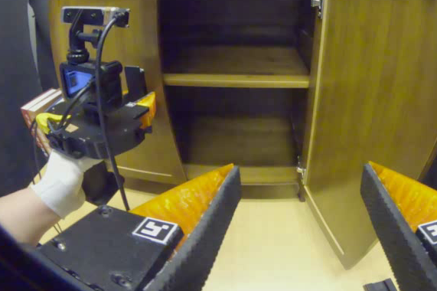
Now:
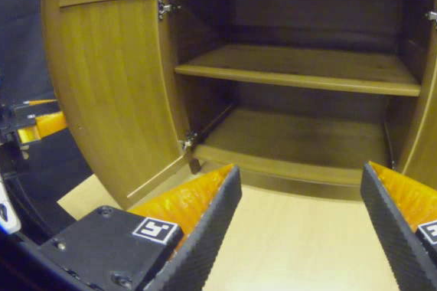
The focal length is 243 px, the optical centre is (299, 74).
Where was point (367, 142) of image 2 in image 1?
[274, 138]
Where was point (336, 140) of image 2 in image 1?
[240, 138]
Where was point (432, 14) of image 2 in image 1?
[314, 1]
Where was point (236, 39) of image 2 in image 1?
hidden
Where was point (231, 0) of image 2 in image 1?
hidden
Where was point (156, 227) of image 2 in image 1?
on the gripper
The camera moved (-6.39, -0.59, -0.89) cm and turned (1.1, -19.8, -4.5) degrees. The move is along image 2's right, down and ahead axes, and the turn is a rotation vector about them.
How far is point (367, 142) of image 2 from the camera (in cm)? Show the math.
Same point in image 1: (274, 138)
Lens distortion: too large to triangulate
Estimated depth ≈ 69.6 cm
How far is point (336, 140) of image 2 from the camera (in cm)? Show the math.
Same point in image 1: (240, 138)
Lens distortion: too large to triangulate
Estimated depth ≈ 71.1 cm
